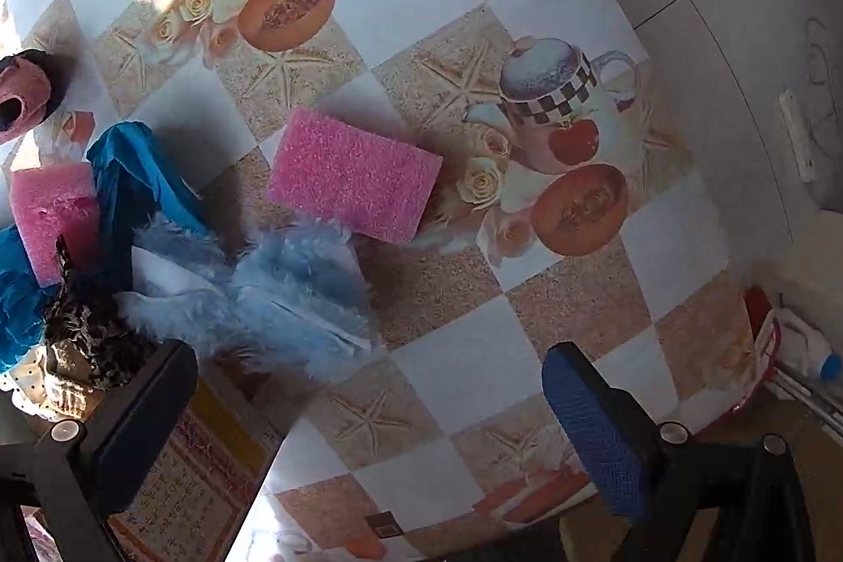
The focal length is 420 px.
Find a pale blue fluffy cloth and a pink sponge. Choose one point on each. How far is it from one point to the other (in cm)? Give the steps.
Pale blue fluffy cloth: pixel (282, 289), depth ≈ 17.4 cm
Pink sponge: pixel (355, 173), depth ≈ 17.7 cm
Difference in the image plane ≈ 5.9 cm
Depth difference = 17.7 - 17.4 = 0.3 cm
Total distance = √(difference in the image plane² + depth difference²) = √(5.9² + 0.3²) = 5.9 cm
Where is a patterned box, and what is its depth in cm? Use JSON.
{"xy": [201, 504], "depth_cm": 14.7}
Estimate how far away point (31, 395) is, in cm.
20.6
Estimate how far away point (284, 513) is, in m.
0.241
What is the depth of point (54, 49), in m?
0.208
